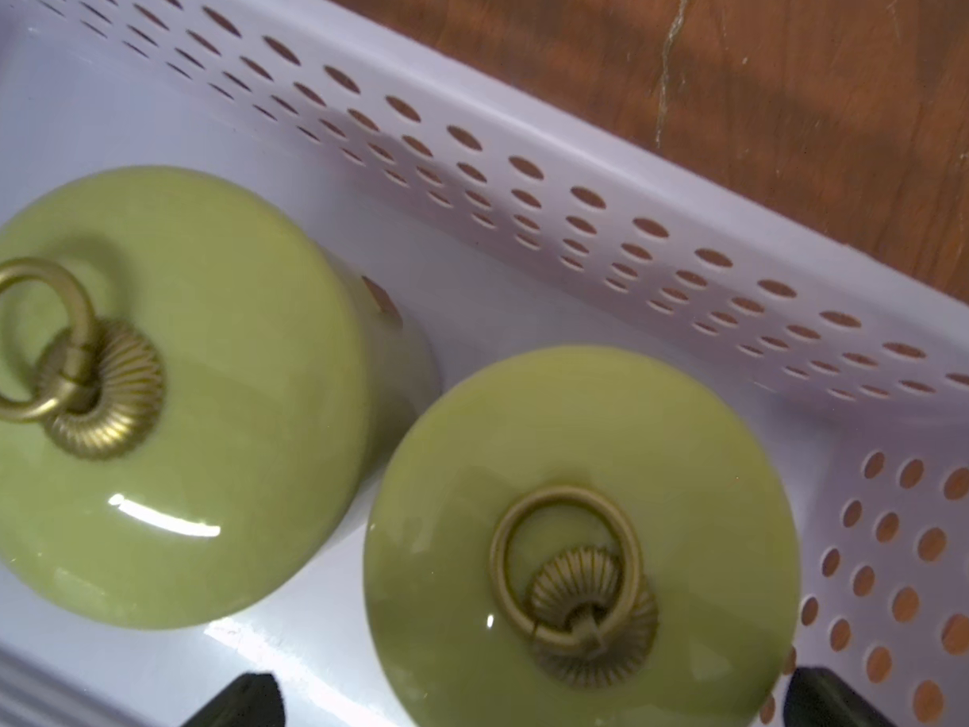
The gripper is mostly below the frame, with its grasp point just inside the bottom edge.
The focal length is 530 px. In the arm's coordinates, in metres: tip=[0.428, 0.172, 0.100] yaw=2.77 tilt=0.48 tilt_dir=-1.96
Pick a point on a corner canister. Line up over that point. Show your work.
Corner canister: pixel (583, 511)
Spot straight below the gripper: (543, 706)
Gap right in the image ~ 0.007 m
Gap up in the image ~ 0.034 m
Image right, in the arm's axes = (cos(yaw), sin(yaw)) = (cos(2.77), sin(2.77)) = (-0.932, 0.363)
Image up, in the arm's axes = (-sin(yaw), cos(yaw)) = (-0.363, -0.932)
Move = gap right * image right + gap up * image up = 0.007 * (-0.932, 0.363) + 0.034 * (-0.363, -0.932) = (-0.019, -0.029) m
Target = tip + move = (0.428, 0.172) + (-0.019, -0.029) = (0.409, 0.143) m
Length of the move = sqrt((-0.019)**2 + (-0.029)**2) = 0.035 m
Lined up to begin with (within 0.02 m)? 0.035 >= 0.02, so no
